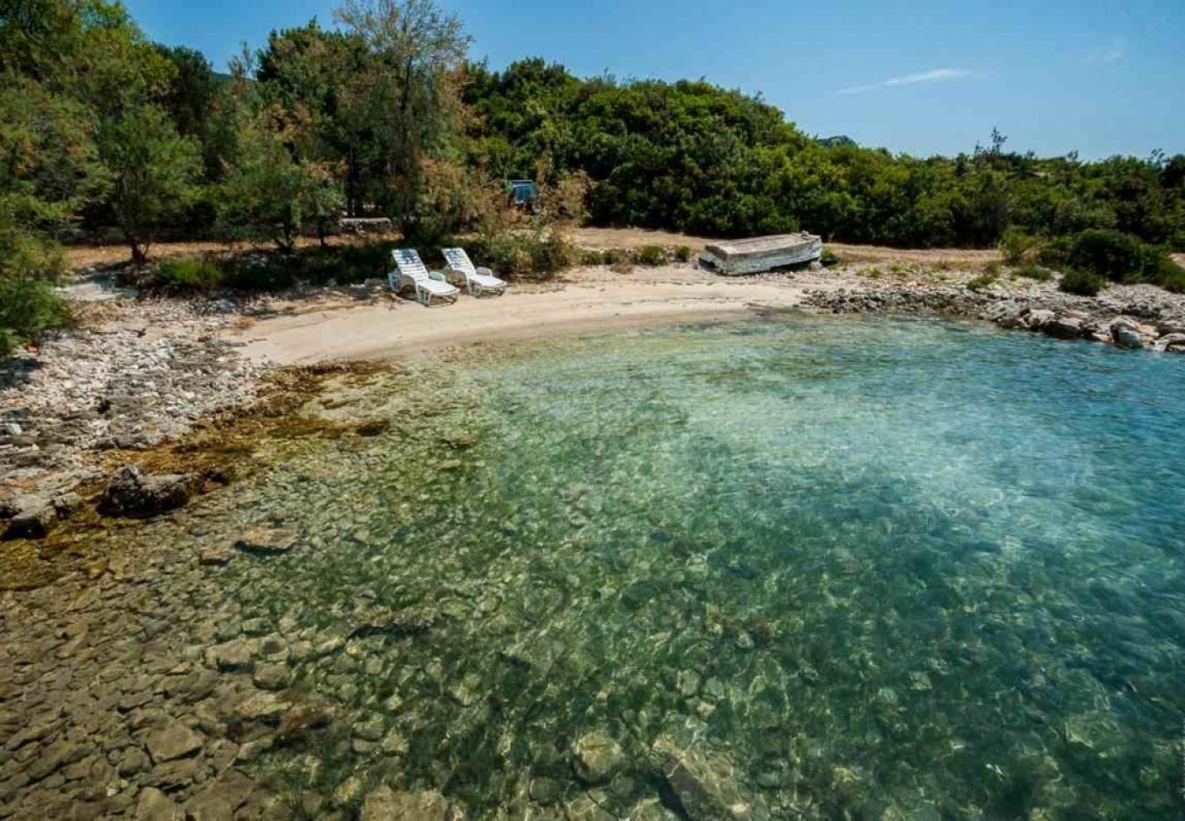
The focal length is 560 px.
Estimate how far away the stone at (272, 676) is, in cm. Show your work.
Endpoints: (252, 677), (291, 677)
True size ~ 36.6 cm
Size in the image = 291 - 252 = 39 px
Distance from the camera = focal length * true size / size in the image = 560 * 36.6 / 39 = 525.5 cm
